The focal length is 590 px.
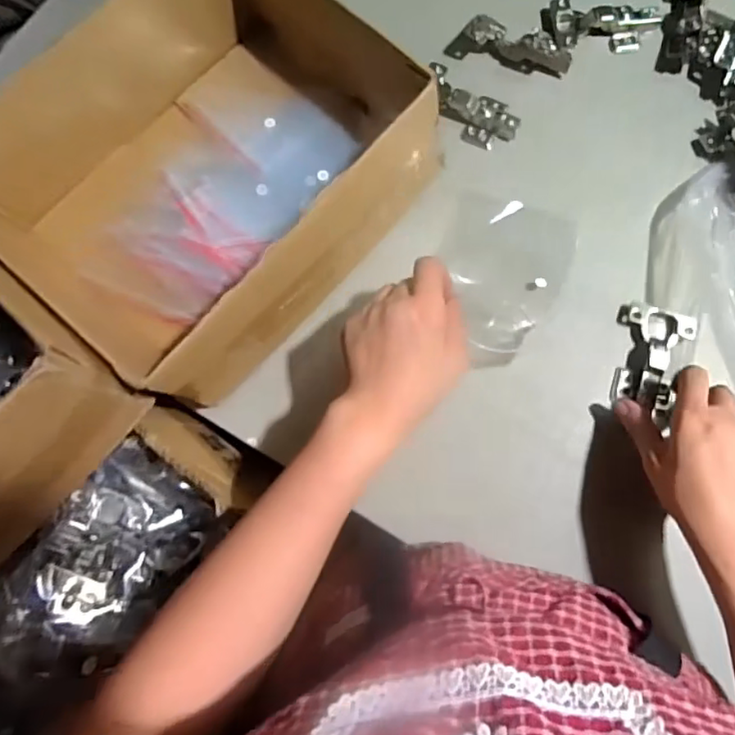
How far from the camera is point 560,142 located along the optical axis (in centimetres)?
54.3

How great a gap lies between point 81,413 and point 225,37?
387 mm

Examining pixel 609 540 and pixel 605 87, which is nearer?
pixel 609 540

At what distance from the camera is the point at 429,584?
1.317 feet

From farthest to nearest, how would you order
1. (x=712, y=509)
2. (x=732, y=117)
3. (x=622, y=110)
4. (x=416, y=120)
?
(x=622, y=110), (x=732, y=117), (x=416, y=120), (x=712, y=509)

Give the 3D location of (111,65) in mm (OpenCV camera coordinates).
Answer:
(-214, -261, 528)

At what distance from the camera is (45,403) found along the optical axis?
0.381m

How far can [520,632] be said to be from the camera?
11.89 inches

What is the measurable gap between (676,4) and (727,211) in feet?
0.763

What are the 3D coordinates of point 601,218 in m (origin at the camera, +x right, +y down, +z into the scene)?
(0.226, -0.144, 0.524)

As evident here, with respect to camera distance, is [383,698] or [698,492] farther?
[698,492]

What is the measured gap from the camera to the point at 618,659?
0.288 metres

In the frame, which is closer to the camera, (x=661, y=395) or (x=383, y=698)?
(x=383, y=698)

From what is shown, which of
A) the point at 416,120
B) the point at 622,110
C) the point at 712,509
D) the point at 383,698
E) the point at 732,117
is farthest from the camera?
the point at 622,110

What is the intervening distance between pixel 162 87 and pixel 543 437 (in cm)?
48.1

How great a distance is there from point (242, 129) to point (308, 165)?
7.6 centimetres

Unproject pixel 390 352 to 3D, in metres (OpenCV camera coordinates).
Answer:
(0.019, -0.012, 0.407)

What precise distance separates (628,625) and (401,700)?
0.184 metres

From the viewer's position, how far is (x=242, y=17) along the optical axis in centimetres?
58.6

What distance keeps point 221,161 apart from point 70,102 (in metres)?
0.124

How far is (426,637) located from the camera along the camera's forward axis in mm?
299

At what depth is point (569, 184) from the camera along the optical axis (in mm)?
534

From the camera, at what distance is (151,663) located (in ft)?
1.186
